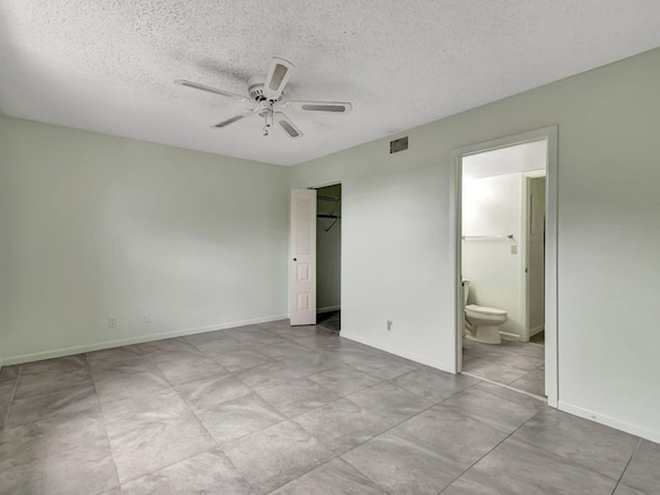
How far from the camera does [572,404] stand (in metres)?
2.52

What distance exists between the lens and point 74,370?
3230 millimetres

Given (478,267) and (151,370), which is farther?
(478,267)

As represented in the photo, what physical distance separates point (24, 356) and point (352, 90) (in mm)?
4289

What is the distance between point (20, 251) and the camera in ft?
11.1

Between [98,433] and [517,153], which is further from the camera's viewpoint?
[517,153]

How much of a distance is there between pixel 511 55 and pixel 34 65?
135 inches

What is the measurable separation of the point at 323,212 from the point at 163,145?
2.98m

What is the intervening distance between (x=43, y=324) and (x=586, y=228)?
524 centimetres

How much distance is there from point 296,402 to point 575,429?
200 cm

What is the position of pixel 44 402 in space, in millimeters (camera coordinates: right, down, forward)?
(-2294, 1247, 2573)

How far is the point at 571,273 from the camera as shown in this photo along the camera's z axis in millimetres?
2546

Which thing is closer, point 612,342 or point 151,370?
point 612,342

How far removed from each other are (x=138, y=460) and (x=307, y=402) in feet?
3.95

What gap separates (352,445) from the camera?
2092mm

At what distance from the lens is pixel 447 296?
333 centimetres

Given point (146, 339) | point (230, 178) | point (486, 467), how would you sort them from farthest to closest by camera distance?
point (230, 178) → point (146, 339) → point (486, 467)

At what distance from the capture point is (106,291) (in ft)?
12.7

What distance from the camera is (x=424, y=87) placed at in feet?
8.94

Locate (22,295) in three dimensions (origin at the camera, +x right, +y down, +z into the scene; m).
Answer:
(-3.26, 0.51, 3.39)

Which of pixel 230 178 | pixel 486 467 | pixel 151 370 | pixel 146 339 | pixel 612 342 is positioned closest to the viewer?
pixel 486 467

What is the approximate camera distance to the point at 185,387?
9.50 feet

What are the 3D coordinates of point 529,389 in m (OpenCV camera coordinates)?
(1.76, 1.26, 2.94)
